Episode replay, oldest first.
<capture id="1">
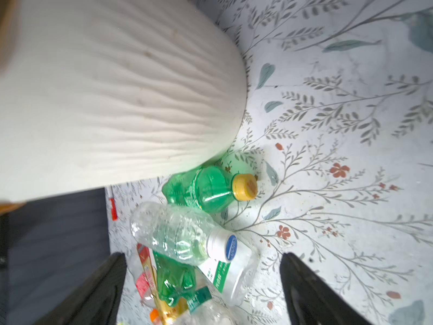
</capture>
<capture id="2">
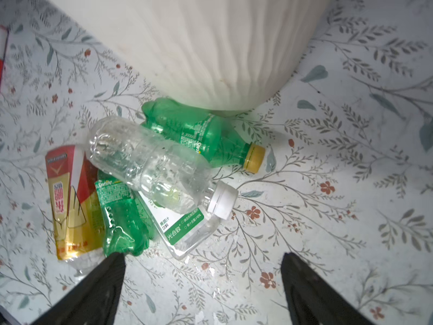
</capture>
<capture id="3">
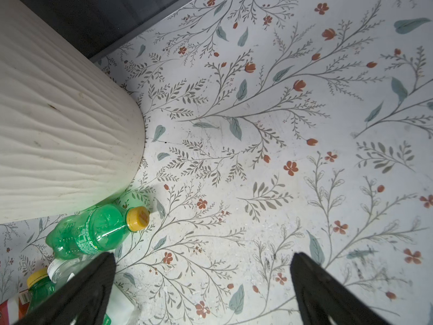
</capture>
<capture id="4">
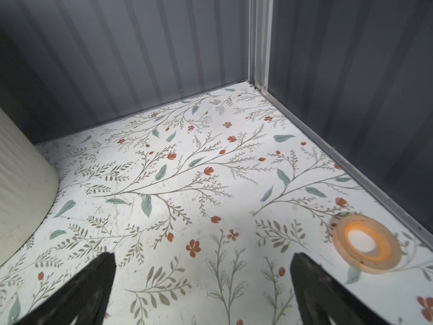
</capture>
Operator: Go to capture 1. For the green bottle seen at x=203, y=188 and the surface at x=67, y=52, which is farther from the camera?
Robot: The green bottle seen at x=203, y=188
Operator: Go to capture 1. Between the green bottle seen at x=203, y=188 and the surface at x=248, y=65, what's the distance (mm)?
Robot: 167 millimetres
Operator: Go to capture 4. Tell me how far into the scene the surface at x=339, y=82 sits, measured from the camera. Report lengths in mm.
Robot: 282 millimetres
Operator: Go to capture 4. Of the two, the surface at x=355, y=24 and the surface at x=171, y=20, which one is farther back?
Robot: The surface at x=171, y=20
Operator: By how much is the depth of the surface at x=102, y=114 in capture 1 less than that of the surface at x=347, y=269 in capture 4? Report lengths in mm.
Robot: 56 millimetres
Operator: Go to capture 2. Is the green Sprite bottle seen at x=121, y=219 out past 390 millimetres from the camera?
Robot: Nope
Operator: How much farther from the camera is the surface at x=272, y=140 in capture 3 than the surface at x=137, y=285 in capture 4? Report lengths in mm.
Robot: 67 millimetres
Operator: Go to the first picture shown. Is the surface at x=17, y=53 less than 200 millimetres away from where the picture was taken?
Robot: Yep
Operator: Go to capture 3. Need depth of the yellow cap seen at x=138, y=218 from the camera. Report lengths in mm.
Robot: 240 millimetres
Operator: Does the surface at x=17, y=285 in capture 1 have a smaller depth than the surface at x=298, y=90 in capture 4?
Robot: Nope
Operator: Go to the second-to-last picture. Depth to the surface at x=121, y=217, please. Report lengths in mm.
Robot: 252 millimetres
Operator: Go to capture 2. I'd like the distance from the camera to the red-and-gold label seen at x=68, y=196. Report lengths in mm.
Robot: 224 millimetres
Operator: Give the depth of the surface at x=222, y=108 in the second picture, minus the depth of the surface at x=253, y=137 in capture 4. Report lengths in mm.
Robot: -93 millimetres
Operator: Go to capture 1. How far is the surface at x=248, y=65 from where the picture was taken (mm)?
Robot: 249 millimetres
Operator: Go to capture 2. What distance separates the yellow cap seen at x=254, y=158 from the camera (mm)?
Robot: 201 millimetres
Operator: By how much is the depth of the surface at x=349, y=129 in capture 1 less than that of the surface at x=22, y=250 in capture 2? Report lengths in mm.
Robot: 133 millimetres
